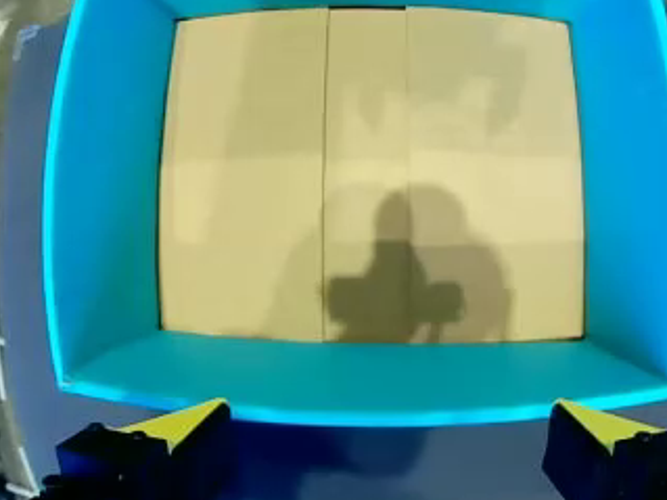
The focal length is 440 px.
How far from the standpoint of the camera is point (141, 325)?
33.1cm

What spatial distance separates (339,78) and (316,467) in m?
0.328

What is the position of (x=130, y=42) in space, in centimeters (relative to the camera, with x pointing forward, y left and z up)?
(29.1, 16.2, 15.7)

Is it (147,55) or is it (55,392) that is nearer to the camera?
(147,55)

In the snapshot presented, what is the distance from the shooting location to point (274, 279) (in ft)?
1.145

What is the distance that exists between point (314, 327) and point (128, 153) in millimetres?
200

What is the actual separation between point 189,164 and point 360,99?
152 mm

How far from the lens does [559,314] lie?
0.319 m

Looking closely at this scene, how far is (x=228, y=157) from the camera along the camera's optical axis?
1.155 feet

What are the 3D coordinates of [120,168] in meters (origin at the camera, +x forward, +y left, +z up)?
(0.301, 0.161, 0.059)

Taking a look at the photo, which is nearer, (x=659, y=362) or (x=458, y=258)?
(x=659, y=362)

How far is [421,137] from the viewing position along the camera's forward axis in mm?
332

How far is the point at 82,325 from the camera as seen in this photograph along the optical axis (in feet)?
0.828

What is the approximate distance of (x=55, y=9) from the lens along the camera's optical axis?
48.60 inches

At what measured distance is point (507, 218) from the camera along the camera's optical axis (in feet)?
1.065

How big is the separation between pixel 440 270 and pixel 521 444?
0.172m

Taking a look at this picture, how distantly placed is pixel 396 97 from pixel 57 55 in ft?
1.224

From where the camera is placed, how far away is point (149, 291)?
1.142ft

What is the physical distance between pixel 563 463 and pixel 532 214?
26.9cm

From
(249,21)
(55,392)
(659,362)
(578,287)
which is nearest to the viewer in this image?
(659,362)

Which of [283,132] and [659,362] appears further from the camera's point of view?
[283,132]

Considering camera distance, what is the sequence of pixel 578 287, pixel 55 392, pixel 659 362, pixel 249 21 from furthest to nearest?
1. pixel 55 392
2. pixel 249 21
3. pixel 578 287
4. pixel 659 362

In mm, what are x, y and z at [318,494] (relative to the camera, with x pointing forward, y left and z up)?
(354, 19, -219)
